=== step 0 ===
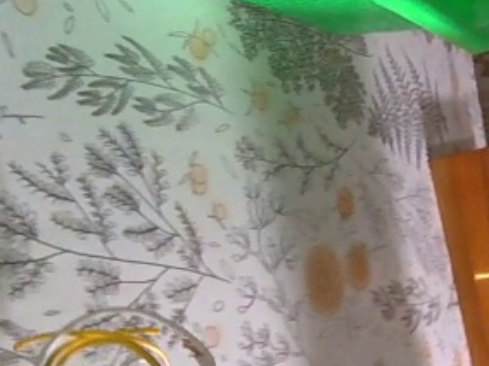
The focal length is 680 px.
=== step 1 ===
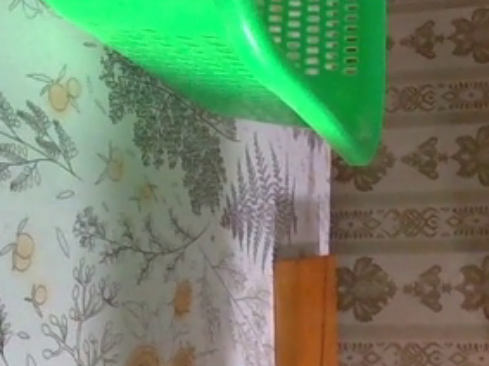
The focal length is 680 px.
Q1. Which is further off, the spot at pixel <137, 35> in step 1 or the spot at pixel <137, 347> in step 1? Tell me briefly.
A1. The spot at pixel <137, 347> in step 1 lies farther out.

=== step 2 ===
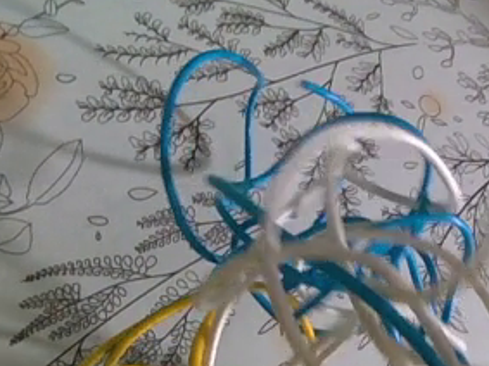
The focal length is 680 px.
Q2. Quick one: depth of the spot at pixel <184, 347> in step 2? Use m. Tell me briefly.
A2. 0.164 meters from the camera.

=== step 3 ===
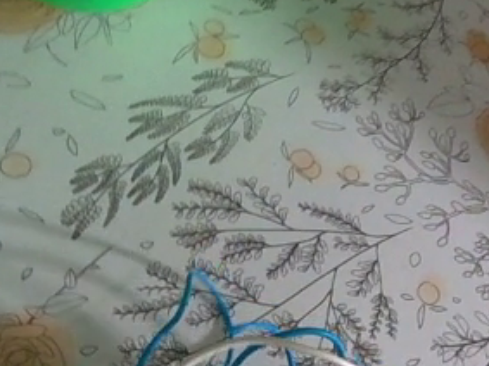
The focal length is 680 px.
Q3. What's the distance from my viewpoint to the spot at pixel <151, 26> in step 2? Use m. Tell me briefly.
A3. It's about 0.201 meters away.

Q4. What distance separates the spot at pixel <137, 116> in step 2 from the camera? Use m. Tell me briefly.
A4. I'd say 0.186 meters.

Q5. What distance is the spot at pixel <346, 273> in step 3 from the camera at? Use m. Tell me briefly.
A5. It's 0.240 meters away.

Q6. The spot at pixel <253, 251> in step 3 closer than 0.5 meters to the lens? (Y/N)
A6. Y.

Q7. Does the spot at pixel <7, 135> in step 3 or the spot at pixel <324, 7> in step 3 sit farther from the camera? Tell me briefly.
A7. The spot at pixel <324, 7> in step 3 is further away.

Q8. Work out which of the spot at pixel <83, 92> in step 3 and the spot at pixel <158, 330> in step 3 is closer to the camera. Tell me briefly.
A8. The spot at pixel <158, 330> in step 3, it seems.

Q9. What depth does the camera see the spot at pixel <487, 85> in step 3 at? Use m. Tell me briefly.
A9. 0.310 meters or so.

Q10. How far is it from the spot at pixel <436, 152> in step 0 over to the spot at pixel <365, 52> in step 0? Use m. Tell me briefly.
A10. Roughly 0.124 meters in a straight line.

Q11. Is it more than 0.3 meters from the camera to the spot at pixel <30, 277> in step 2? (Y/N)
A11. N.

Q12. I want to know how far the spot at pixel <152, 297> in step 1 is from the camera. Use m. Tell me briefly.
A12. Depth: 0.342 meters.

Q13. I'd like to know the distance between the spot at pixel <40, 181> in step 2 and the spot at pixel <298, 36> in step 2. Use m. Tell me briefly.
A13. Roughly 0.095 meters.

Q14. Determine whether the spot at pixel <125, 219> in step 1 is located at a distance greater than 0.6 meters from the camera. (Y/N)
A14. N.

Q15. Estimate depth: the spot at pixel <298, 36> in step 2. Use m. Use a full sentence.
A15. The spot at pixel <298, 36> in step 2 sits about 0.220 meters away.

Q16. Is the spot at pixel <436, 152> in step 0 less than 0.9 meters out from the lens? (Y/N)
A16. Y.

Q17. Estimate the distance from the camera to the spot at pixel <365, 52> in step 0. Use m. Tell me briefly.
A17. Around 0.461 meters.

